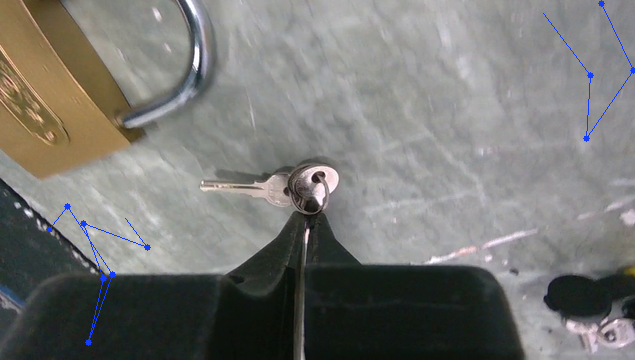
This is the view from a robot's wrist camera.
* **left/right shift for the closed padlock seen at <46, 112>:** left: 96 millimeters
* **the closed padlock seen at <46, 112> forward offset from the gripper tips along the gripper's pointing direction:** 12 millimeters
